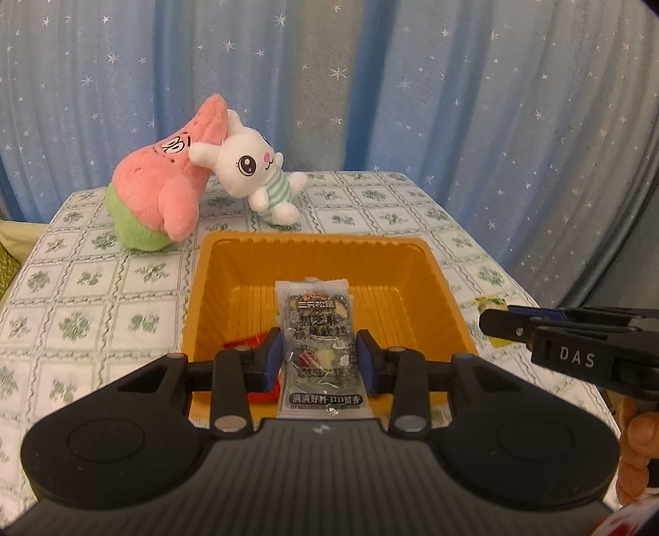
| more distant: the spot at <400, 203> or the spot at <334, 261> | spot at <400, 203> |
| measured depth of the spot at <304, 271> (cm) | 37.1 |
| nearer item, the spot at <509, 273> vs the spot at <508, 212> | spot at <508, 212> |
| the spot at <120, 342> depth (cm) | 28.3 |
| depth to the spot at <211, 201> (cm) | 51.6 |
